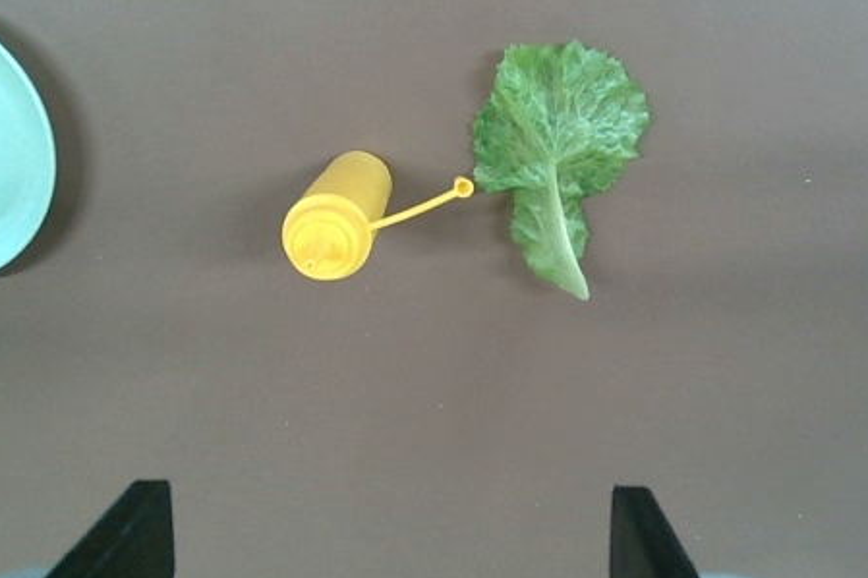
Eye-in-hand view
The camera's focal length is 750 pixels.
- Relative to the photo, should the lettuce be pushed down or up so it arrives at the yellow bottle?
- down
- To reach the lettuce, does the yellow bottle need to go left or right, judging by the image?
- right
